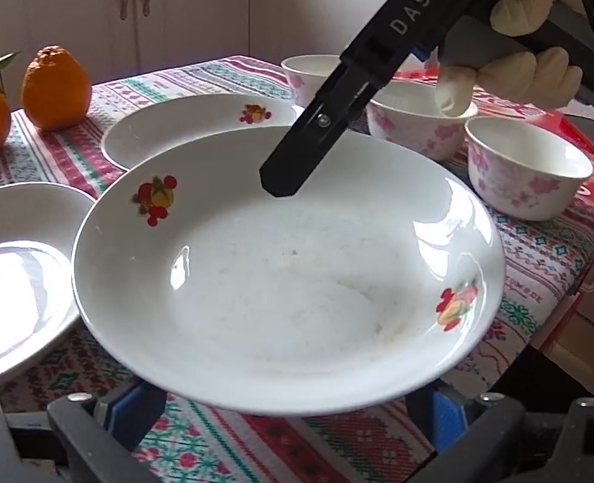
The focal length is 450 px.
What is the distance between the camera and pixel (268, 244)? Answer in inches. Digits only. 8.2
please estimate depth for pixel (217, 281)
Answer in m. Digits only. 0.190
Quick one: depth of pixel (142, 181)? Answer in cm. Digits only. 20.2
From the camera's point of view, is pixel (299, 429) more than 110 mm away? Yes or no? yes
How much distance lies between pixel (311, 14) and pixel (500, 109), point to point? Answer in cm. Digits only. 68.8
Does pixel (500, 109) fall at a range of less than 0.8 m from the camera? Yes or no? yes
